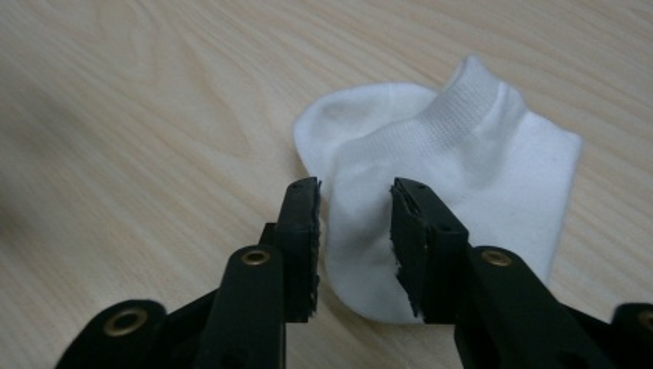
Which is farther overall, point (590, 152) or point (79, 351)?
point (590, 152)

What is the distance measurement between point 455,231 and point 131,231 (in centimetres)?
11.3

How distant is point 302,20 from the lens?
0.17 m

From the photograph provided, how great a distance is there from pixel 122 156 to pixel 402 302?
12.1 cm

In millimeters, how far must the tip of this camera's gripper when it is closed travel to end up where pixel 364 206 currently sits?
10

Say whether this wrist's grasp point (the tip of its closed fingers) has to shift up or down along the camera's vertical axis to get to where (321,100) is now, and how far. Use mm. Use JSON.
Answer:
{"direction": "up", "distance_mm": 39}

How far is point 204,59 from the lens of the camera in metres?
0.15

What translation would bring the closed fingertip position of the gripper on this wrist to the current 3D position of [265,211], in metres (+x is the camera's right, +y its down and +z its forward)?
(-0.032, 0.004, 0.015)

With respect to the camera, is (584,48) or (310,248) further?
(584,48)

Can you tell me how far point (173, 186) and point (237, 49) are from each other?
0.236 ft

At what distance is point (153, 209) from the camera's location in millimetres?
127

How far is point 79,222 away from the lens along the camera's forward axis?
12.5 centimetres

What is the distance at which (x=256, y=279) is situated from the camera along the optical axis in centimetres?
6.3

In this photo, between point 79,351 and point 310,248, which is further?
point 310,248

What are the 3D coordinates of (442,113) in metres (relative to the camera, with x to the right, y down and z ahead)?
(0.041, -0.025, 0.117)

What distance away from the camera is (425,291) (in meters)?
0.07

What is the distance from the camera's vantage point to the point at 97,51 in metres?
0.16

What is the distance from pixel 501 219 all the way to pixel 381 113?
0.191 ft

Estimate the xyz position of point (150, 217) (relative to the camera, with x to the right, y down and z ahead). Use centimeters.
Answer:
(-6.6, 1.3, 12.6)

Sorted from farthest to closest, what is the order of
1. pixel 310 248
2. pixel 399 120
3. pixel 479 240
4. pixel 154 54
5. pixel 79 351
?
pixel 154 54 → pixel 399 120 → pixel 479 240 → pixel 310 248 → pixel 79 351

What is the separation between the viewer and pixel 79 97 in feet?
0.48

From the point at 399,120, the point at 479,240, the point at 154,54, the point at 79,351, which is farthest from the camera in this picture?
the point at 154,54

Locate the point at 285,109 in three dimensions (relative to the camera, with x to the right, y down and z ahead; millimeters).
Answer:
(-17, -32, 145)

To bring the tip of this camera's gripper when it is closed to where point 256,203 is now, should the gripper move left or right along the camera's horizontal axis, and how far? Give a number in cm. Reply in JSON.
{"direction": "left", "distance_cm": 3.5}

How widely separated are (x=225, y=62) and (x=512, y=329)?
15.0cm

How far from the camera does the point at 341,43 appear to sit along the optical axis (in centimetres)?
15.9

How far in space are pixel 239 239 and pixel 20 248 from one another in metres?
0.08
